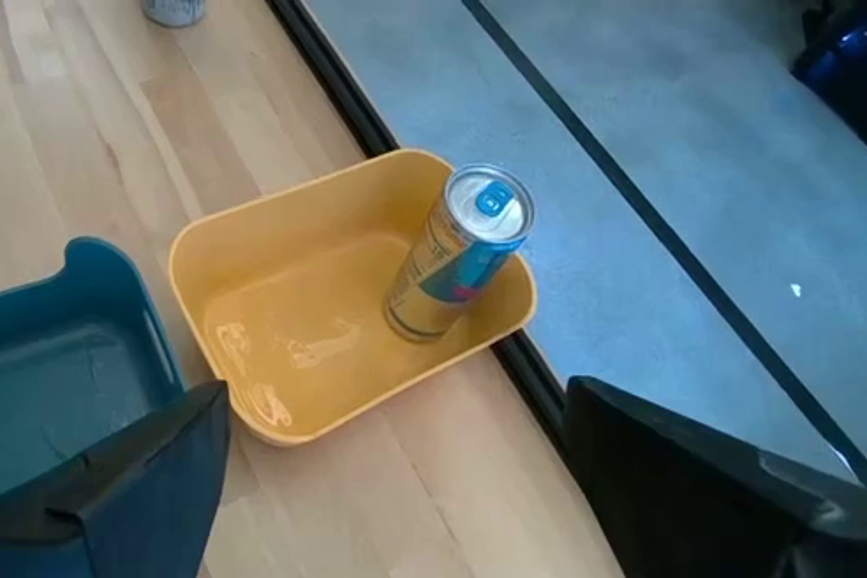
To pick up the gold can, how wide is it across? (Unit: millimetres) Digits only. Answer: 48
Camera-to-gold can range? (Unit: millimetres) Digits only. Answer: 315
